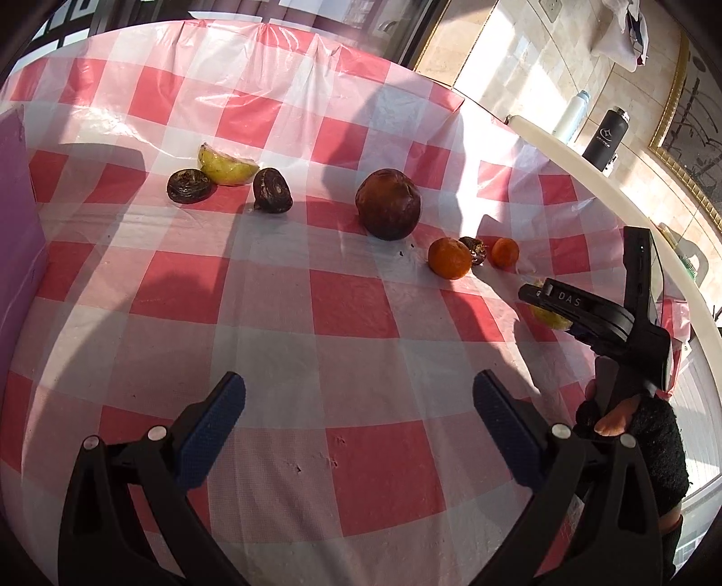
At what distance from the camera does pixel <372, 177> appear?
It's roughly 9.3 in from the lens.
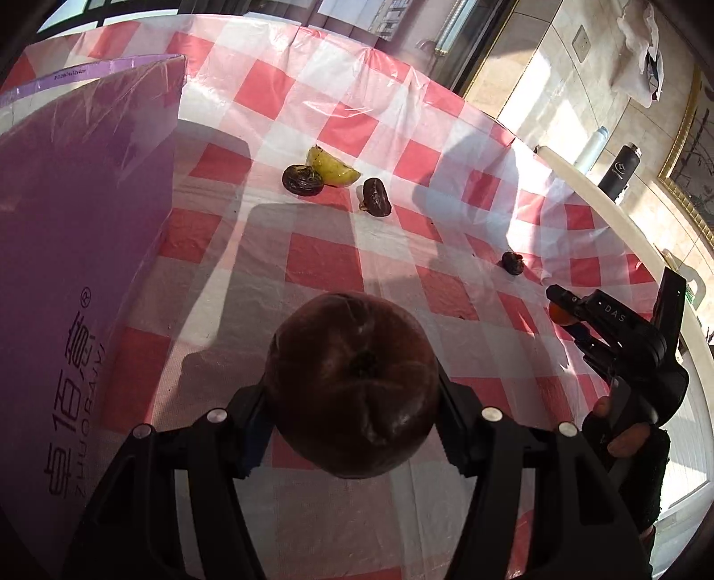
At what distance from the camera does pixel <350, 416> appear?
It's roughly 2.7 in from the lens.
